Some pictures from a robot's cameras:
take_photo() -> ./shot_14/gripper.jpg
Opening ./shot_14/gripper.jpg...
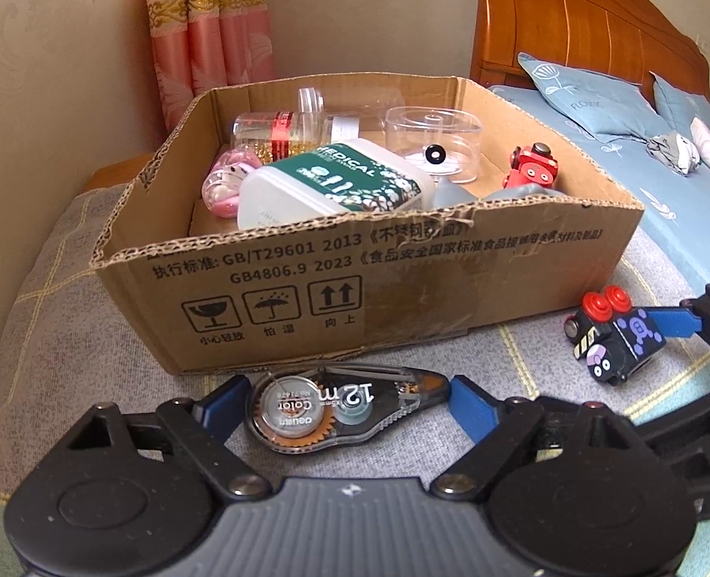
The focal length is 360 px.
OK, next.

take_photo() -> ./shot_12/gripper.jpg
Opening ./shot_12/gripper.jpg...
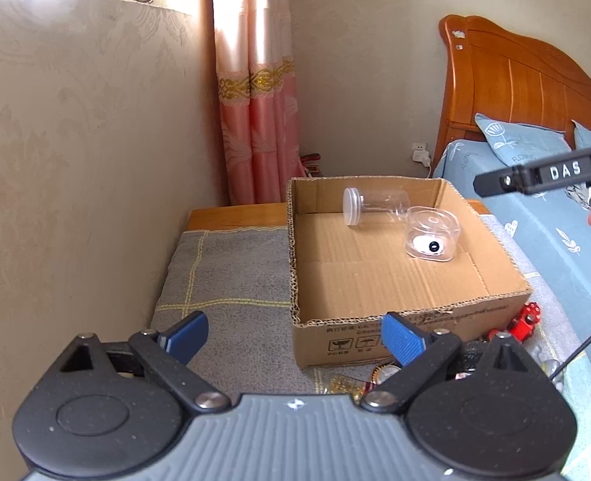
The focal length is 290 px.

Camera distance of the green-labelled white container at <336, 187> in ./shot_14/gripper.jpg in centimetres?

14.0 centimetres

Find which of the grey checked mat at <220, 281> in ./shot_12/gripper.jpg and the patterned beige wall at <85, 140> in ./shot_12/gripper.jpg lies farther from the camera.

The grey checked mat

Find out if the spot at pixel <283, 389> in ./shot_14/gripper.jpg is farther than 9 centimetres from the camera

Yes

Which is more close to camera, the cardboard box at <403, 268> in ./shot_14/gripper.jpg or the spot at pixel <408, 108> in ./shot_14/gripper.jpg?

The cardboard box at <403, 268> in ./shot_14/gripper.jpg

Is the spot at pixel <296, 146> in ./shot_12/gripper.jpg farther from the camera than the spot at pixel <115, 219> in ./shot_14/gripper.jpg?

Yes

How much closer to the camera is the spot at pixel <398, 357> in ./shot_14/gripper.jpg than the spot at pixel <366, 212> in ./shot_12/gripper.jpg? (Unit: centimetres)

27.5 centimetres

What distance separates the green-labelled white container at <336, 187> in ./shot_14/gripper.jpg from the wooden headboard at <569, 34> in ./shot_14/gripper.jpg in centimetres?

143.9 centimetres

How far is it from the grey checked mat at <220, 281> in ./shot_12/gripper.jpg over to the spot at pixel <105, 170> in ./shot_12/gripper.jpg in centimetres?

19.1 centimetres

